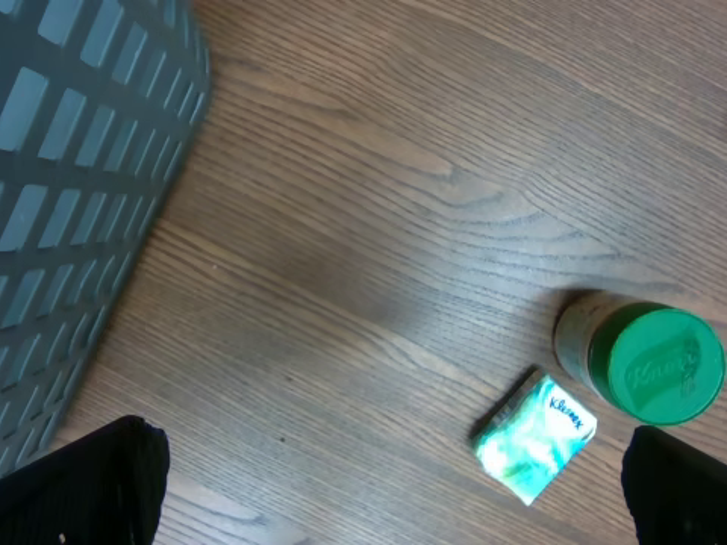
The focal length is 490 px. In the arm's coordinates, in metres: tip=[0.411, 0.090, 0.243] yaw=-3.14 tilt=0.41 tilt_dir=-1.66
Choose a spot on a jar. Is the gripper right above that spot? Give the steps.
Jar: pixel (638, 348)
Going straight down, the gripper lands at: (374, 304)
Offset right in the picture ≈ 0.141 m
Offset up in the picture ≈ -0.013 m
Picture right, in the arm's axes = (cos(yaw), sin(yaw)) = (cos(-3.14), sin(-3.14)) = (-1.000, -0.002)
Picture up, in the arm's axes = (-sin(yaw), cos(yaw)) = (0.002, -1.000)
Move = offset right × picture right + offset up × picture up = 0.141 × (-1.000, -0.002) + (-0.013) × (0.002, -1.000) = (-0.141, 0.013) m
New position = tip + move = (0.411, 0.090) + (-0.141, 0.013) = (0.270, 0.103) m
Distance to move = √((-0.141)² + 0.013²) = 0.142 m
Lined up (within 0.02 m)? 0.142 ≥ 0.02, so no
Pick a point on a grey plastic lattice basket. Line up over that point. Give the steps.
Grey plastic lattice basket: pixel (56, 85)
Going straight down, the gripper lands at: (374, 304)
Offset right in the picture ≈ -0.108 m
Offset up in the picture ≈ 0.092 m
Picture right, in the arm's axes = (cos(yaw), sin(yaw)) = (cos(-3.14), sin(-3.14)) = (-1.000, -0.002)
Picture up, in the arm's axes = (-sin(yaw), cos(yaw)) = (0.002, -1.000)
Move = offset right × picture right + offset up × picture up = -0.108 × (-1.000, -0.002) + 0.092 × (0.002, -1.000) = (0.108, -0.092) m
New position = tip + move = (0.411, 0.090) + (0.108, -0.092) = (0.519, -0.002) m
Distance to move = √(0.108² + (-0.092)²) = 0.142 m
Already lined up (within 0.02 m)? 0.142 ≥ 0.02, so no
